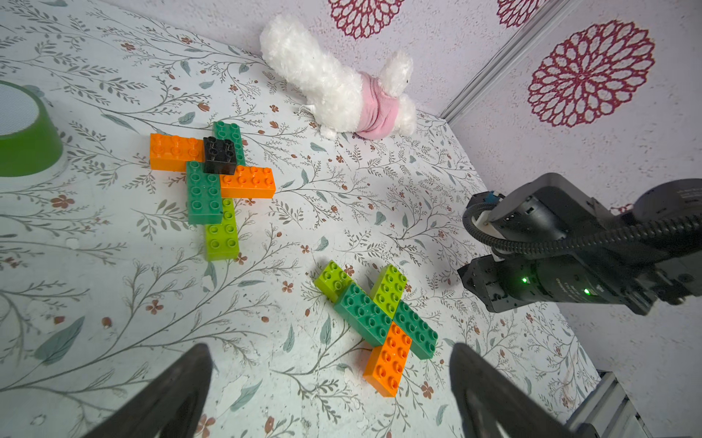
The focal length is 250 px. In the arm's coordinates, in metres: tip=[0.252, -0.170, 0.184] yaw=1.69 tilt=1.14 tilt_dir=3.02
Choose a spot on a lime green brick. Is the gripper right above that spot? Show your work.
Lime green brick: at (332, 281)
Where the gripper would land: (242, 380)
Error right in the picture ≈ 0.084 m
Error up in the picture ≈ 0.097 m
Picture right, in the arm's axes = (cos(yaw), sin(yaw)) = (cos(1.69), sin(1.69)) = (-0.119, 0.993)
Picture up, in the arm's axes = (-sin(yaw), cos(yaw)) = (-0.993, -0.119)
Move = error right × picture right + error up × picture up = 0.084 × (-0.119, 0.993) + 0.097 × (-0.993, -0.119) = (-0.106, 0.072) m
New position = tip + move = (0.252, -0.170) + (-0.106, 0.072) = (0.146, -0.098) m
Distance to move = √((-0.106)² + 0.072²) = 0.128 m
Lined up (within 0.02 m)? 0.128 ≥ 0.02, so no
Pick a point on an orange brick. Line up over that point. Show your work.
Orange brick: at (384, 368)
Where the gripper would land: (242, 380)
Error right in the picture ≈ 0.134 m
Error up in the picture ≈ 0.010 m
Picture right, in the arm's axes = (cos(yaw), sin(yaw)) = (cos(1.69), sin(1.69)) = (-0.119, 0.993)
Picture up, in the arm's axes = (-sin(yaw), cos(yaw)) = (-0.993, -0.119)
Move = error right × picture right + error up × picture up = 0.134 × (-0.119, 0.993) + 0.010 × (-0.993, -0.119) = (-0.026, 0.132) m
New position = tip + move = (0.252, -0.170) + (-0.026, 0.132) = (0.226, -0.038) m
Distance to move = √((-0.026)² + 0.132²) = 0.135 m
Already lined up (within 0.02 m)? 0.135 ≥ 0.02, so no
